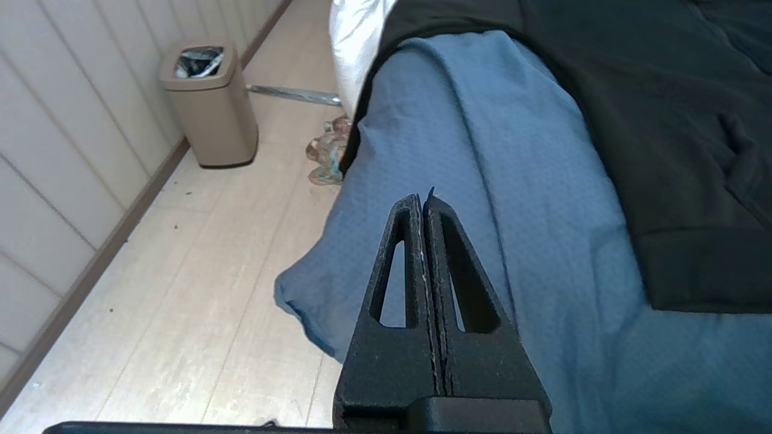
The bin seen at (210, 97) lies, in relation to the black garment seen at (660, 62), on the left side of it in the image.
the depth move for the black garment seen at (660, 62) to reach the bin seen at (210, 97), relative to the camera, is farther
